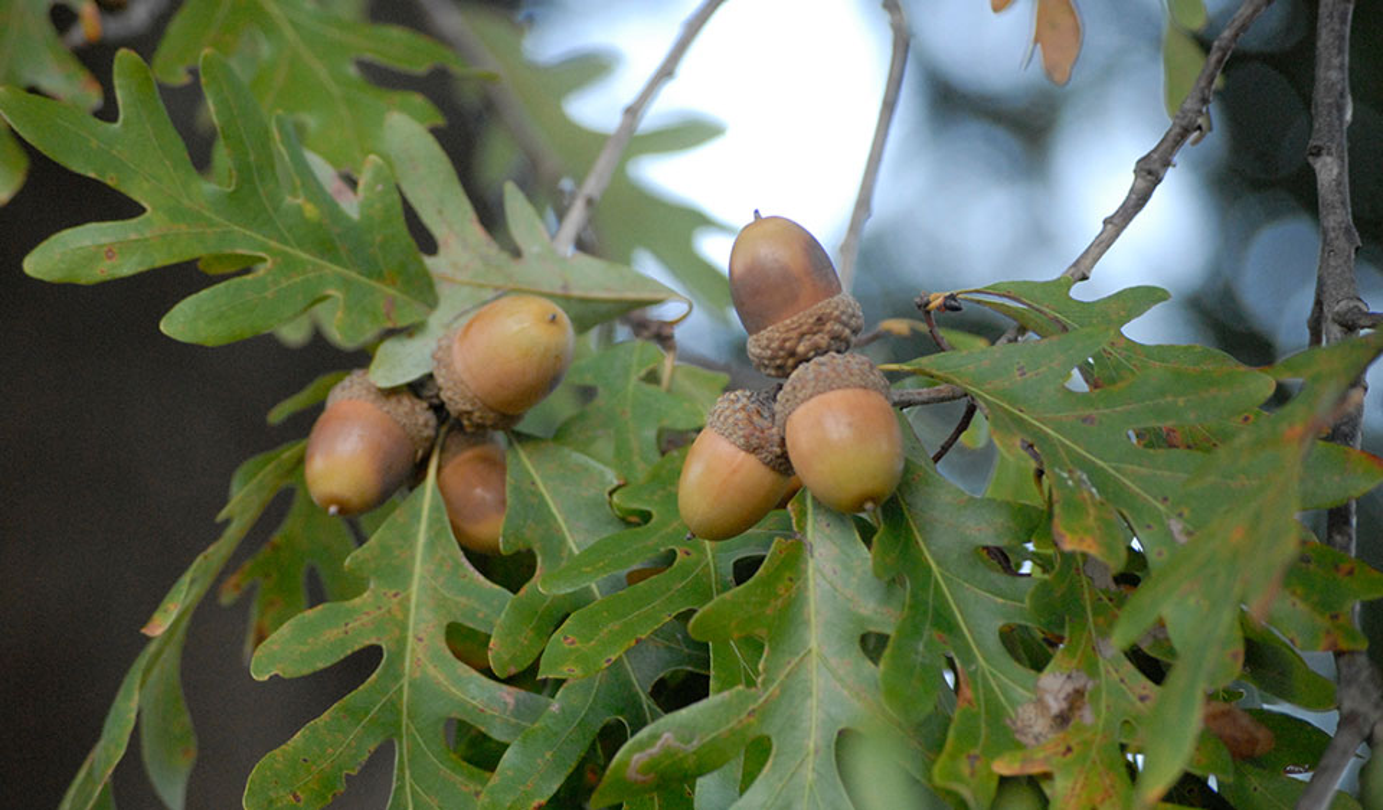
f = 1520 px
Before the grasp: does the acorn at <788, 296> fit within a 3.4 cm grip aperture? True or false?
True.
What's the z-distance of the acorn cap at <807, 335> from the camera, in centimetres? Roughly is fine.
22 cm.
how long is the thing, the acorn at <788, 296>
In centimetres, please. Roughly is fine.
2 cm.
